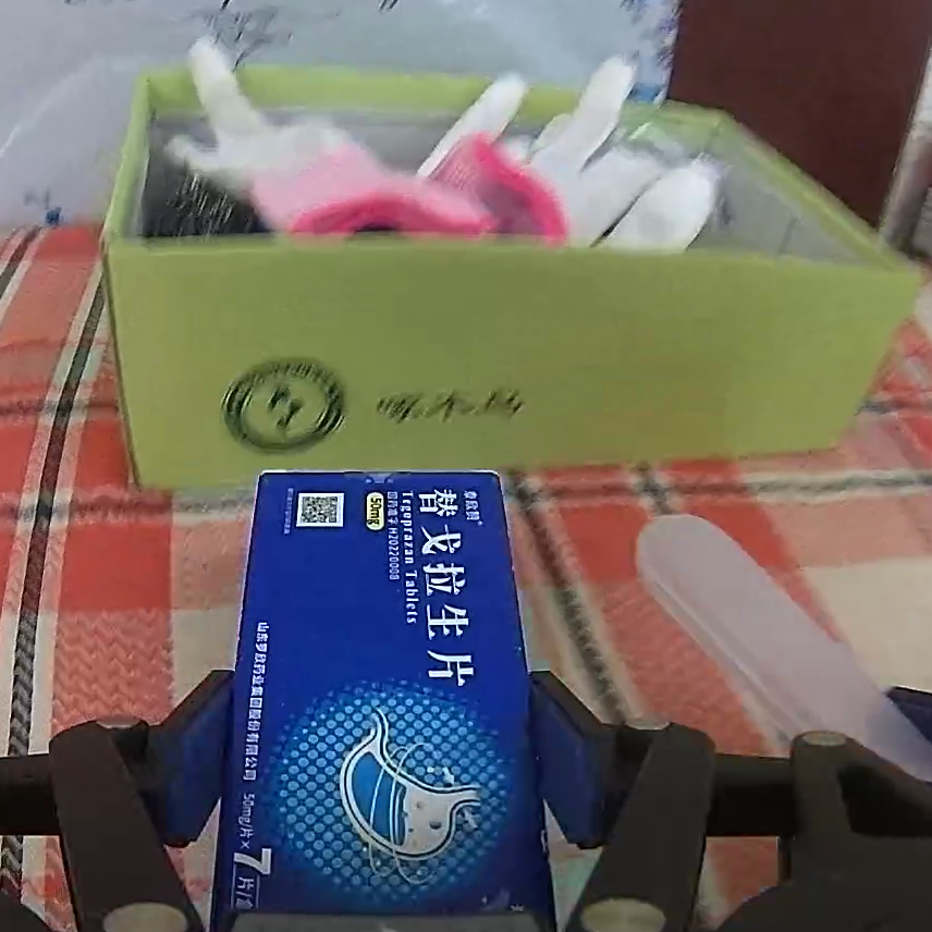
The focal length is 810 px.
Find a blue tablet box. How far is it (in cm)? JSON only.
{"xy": [378, 779], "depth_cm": 12.6}
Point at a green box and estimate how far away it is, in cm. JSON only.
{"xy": [257, 351], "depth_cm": 21.5}
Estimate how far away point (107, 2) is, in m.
0.327
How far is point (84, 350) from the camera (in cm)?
29.6
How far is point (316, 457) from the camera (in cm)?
24.7
